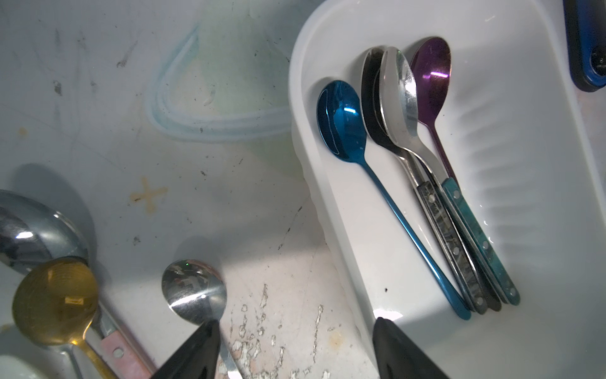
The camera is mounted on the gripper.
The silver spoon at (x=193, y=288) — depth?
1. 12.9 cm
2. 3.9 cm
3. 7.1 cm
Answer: 1.
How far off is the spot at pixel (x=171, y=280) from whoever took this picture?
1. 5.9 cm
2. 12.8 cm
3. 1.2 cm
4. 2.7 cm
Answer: 2.
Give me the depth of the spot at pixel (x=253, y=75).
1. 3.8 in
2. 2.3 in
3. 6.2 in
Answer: 3.
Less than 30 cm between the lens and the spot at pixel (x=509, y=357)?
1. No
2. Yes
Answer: 2.
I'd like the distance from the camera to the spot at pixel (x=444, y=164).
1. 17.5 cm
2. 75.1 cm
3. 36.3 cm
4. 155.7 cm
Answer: 1.
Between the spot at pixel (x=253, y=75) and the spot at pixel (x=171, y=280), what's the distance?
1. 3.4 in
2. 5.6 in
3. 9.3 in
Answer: 2.
